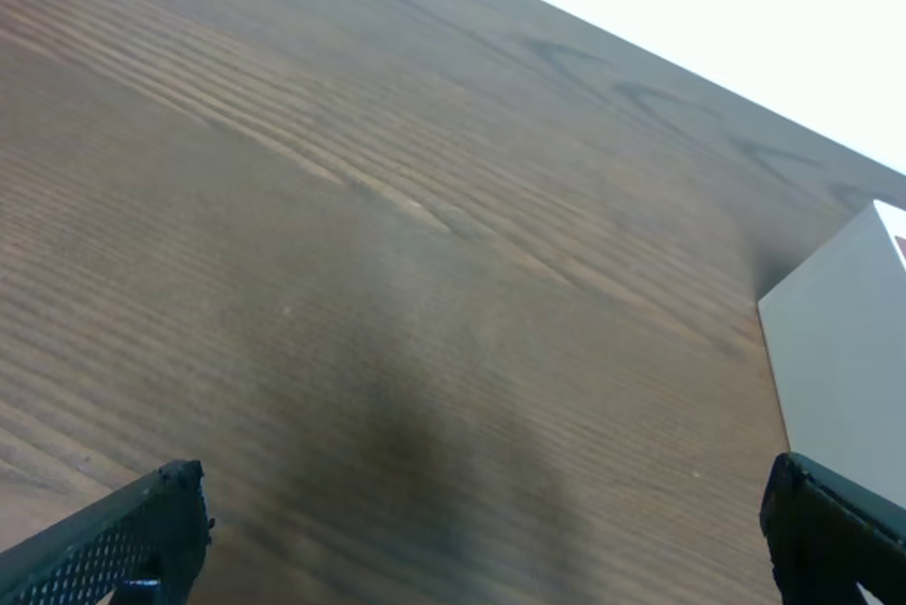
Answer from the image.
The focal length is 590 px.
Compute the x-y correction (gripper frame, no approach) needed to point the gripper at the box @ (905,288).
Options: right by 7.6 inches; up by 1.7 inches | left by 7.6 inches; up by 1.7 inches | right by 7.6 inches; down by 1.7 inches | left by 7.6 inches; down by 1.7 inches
right by 7.6 inches; down by 1.7 inches
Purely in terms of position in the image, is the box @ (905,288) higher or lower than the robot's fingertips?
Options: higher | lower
higher
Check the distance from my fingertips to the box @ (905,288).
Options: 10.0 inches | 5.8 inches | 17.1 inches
10.0 inches
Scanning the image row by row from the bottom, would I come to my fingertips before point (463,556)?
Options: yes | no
no
